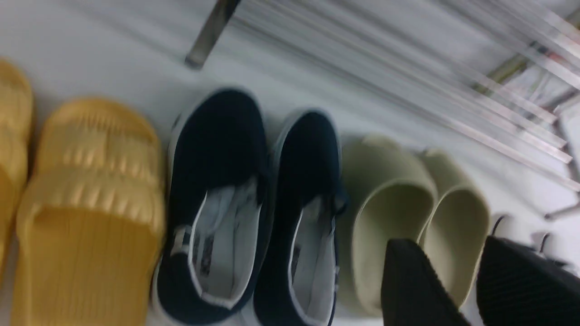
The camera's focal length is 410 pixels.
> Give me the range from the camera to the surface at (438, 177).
0.506 meters.
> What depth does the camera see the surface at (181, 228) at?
0.306 meters.
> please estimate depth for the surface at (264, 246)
0.340 meters.
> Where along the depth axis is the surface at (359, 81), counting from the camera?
0.612 meters.
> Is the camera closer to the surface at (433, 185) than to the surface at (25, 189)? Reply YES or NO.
NO.
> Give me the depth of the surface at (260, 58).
0.535 meters.
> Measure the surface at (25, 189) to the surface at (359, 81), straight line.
0.457 meters.
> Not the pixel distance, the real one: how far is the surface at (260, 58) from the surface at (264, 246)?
0.287 meters.
